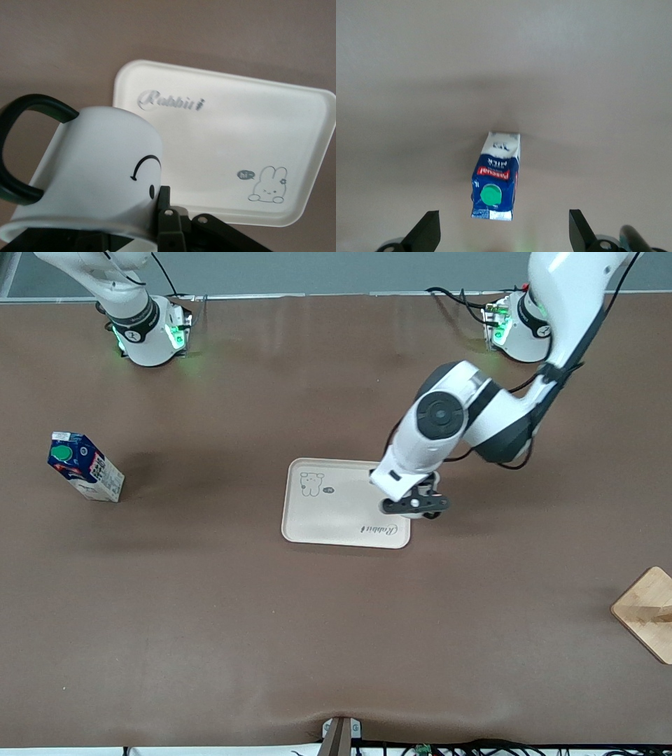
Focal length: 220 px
fingertip-to-milk located at <496, 175> lateral offset (inches; positive means right) = -0.9
approach-axis distance from the fingertips to the milk located at <496, 175> (inches) = 7.9
